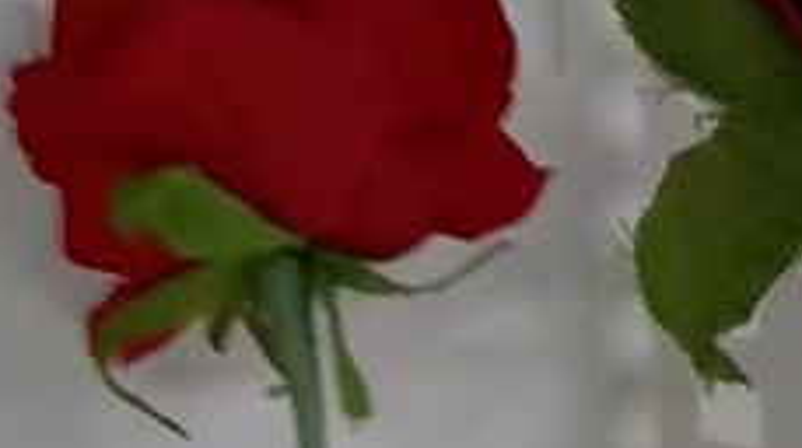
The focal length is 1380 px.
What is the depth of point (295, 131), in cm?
21.4
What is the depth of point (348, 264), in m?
0.234
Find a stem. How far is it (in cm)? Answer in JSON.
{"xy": [285, 292], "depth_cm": 22.7}
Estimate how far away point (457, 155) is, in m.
0.234
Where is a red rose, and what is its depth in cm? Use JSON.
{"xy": [330, 64], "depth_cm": 21.5}
